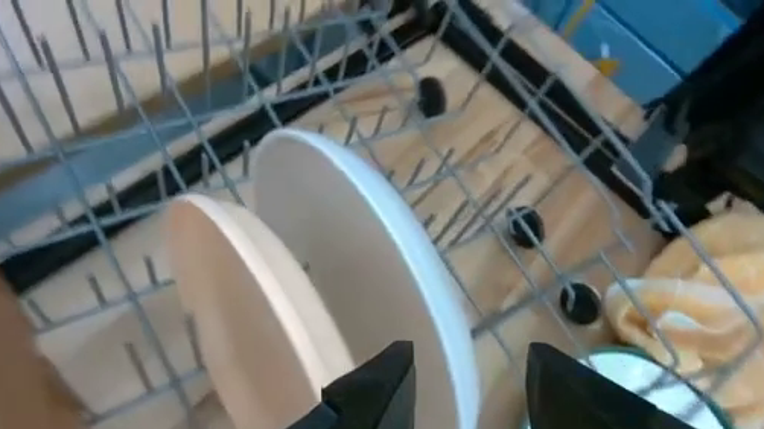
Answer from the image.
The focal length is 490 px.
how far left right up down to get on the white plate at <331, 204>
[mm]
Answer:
Left 43 mm / up 15 mm.
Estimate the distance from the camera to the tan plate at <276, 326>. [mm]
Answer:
169 mm.
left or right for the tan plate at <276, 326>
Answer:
Left.
